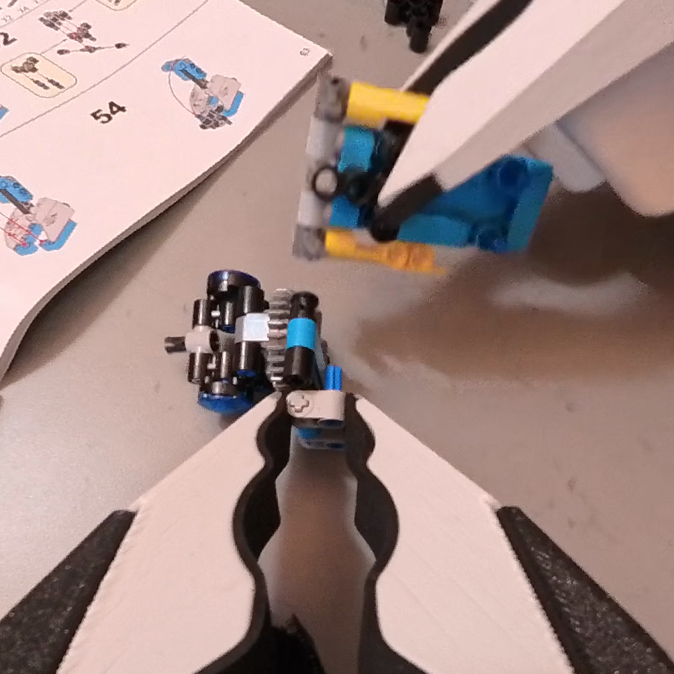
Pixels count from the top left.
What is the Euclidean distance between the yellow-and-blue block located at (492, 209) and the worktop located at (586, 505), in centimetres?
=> Roughly 9.2 centimetres.
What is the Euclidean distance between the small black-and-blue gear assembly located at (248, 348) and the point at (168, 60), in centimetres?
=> Roughly 14.7 centimetres.
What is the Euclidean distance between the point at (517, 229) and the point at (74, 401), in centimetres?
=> Roughly 13.6 centimetres.
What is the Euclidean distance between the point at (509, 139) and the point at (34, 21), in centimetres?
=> Roughly 20.6 centimetres.
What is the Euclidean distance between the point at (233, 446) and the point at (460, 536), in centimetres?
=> Roughly 4.9 centimetres.
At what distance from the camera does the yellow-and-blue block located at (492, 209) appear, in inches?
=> I'd estimate 6.0 inches.
